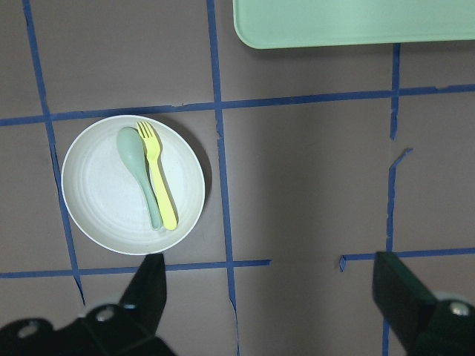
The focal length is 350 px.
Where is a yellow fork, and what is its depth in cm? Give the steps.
Pixel: (145, 130)
Opposite edges: (144, 122), (173, 229)
Apparent span = √((173 - 144)² + (229 - 122)²) = 111 px
True span ≈ 15.8 cm
Distance from the camera = focal length · true span / apparent span = 350 · 15.8 / 111 = 49.8 cm
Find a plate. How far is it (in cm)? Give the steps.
Pixel: (102, 196)
Opposite edges: (61, 185), (204, 185)
Apparent span = 204 - 61 = 143 px
True span ≈ 19.8 cm
Distance from the camera = focal length · true span / apparent span = 350 · 19.8 / 143 = 48.5 cm
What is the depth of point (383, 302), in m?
0.134
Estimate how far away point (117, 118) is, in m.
0.461
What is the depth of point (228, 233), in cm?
51.8
